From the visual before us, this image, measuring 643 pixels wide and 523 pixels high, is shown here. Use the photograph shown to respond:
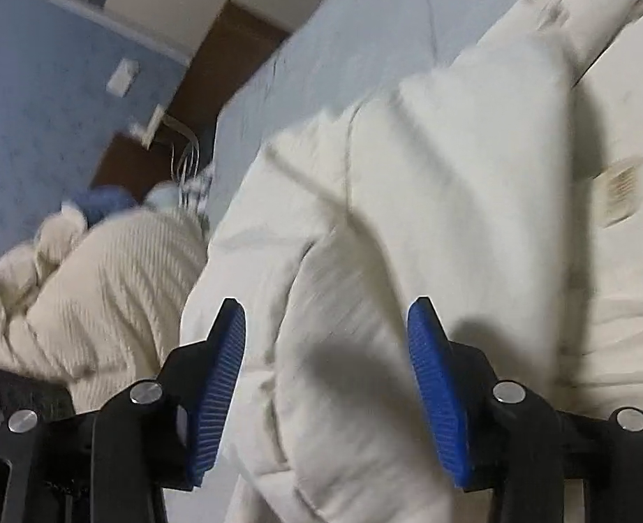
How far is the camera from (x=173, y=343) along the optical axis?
80.0 centimetres

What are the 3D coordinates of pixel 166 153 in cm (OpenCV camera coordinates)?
(-61.5, -41.4, 158.5)

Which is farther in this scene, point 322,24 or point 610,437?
point 322,24

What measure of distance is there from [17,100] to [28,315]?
1149 millimetres

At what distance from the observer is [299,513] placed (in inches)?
5.55

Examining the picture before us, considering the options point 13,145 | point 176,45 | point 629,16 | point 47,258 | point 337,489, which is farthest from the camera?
point 176,45

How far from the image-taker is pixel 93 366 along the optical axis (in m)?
0.738

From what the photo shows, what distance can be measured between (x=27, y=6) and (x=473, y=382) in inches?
88.97

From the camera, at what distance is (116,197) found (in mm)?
1150

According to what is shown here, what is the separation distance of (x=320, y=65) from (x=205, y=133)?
0.878 meters

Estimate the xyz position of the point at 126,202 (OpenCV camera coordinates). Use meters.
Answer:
(-0.563, -0.156, 1.147)

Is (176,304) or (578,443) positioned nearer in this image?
(578,443)

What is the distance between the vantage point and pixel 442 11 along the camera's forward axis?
0.404 metres

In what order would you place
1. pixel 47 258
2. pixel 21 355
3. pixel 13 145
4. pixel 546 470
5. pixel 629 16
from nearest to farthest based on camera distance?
pixel 546 470 < pixel 629 16 < pixel 21 355 < pixel 47 258 < pixel 13 145

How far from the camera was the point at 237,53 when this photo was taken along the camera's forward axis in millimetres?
1106

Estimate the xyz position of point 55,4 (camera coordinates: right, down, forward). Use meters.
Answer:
(-1.280, -1.159, 1.476)

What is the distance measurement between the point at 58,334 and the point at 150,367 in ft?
0.646

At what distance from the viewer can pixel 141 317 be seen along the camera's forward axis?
2.562 ft

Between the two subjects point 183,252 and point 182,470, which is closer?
point 182,470

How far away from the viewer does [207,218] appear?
1.133m

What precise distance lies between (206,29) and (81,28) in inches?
24.44

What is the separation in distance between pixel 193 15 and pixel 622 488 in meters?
1.933

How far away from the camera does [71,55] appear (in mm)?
1508
